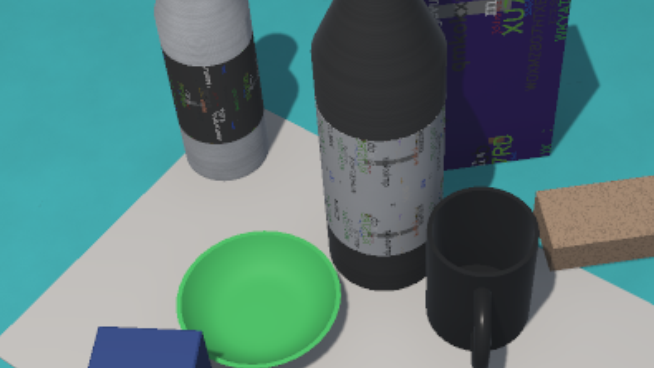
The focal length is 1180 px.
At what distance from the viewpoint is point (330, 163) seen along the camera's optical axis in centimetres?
70.1

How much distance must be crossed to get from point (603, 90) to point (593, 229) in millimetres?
158

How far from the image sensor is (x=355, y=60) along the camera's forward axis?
0.627 m

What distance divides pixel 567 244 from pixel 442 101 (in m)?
0.152

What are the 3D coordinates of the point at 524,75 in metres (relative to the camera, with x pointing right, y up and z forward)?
(0.130, 0.072, 0.774)

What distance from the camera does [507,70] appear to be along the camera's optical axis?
0.768m

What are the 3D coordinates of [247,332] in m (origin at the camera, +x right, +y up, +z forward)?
(-0.050, -0.094, 0.759)

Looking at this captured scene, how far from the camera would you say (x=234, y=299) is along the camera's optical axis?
0.776m

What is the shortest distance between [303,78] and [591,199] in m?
0.249

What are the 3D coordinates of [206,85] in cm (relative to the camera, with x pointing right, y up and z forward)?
(-7.8, 6.4, 76.8)

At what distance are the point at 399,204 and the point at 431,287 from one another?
0.058 m

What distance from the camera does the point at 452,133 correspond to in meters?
0.809

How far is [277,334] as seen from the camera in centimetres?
75.7

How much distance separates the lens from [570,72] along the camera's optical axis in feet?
2.936

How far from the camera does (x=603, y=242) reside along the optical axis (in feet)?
2.495

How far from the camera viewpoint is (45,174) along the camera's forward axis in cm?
85.9
